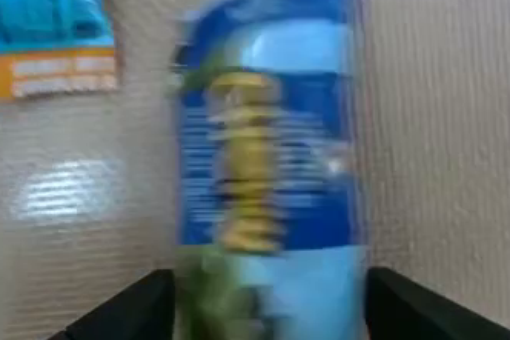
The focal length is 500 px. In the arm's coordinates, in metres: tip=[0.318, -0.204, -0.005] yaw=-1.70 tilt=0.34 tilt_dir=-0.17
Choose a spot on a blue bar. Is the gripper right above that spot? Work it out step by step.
Blue bar: pixel (271, 186)
Where the gripper would land: (274, 293)
Error right in the image ≈ -0.003 m
Error up in the image ≈ 0.022 m
Image right, in the arm's axes = (cos(yaw), sin(yaw)) = (cos(-1.70), sin(-1.70)) = (-0.129, -0.992)
Image up, in the arm's axes = (-sin(yaw), cos(yaw)) = (0.992, -0.129)
Move = error right × image right + error up × image up = -0.003 × (-0.129, -0.992) + 0.022 × (0.992, -0.129) = (0.022, 0.000) m
Goal = tip + move = (0.318, -0.204) + (0.022, 0.000) = (0.340, -0.204) m
Distance to move = √(0.022² + 0.000²) = 0.022 m
Lined up (within 0.02 m)? 0.022 ≥ 0.02, so no
